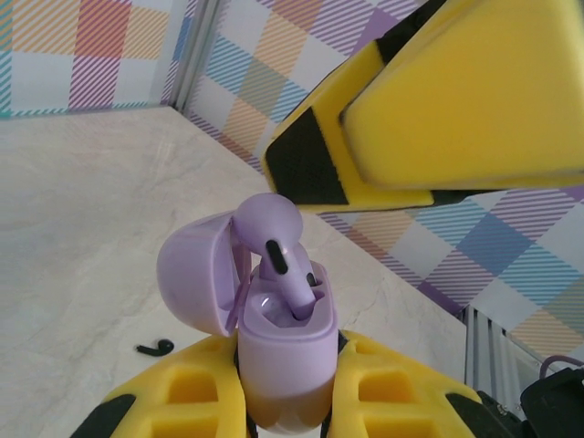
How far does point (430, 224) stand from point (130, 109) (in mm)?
608

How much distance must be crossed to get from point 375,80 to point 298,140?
0.113ft

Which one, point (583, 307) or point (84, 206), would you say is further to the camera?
point (583, 307)

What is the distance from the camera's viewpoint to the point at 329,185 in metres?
0.10

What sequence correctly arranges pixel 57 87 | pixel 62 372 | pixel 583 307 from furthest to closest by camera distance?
pixel 583 307
pixel 57 87
pixel 62 372

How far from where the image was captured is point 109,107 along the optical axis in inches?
26.06

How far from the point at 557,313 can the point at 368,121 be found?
740 millimetres

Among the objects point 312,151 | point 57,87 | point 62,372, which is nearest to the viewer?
point 312,151

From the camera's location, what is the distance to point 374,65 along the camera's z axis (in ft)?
0.36

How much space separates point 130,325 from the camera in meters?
0.34

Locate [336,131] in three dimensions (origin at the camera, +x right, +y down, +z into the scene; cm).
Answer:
(1.4, -2.5, 10.0)

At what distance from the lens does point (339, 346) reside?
7.7 cm

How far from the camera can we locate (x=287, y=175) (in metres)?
0.09

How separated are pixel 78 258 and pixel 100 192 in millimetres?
121

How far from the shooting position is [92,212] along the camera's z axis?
16.77 inches

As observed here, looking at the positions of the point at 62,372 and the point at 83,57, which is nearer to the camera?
the point at 62,372

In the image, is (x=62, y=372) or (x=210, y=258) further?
(x=62, y=372)

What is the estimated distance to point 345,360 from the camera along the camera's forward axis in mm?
71

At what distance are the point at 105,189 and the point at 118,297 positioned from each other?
0.17 meters

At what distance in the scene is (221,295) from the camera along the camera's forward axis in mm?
68

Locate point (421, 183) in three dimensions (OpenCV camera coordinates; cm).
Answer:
(2.3, -0.6, 6.2)

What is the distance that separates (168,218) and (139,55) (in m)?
0.36

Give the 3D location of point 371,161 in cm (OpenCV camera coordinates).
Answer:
(1.5, -1.0, 6.2)
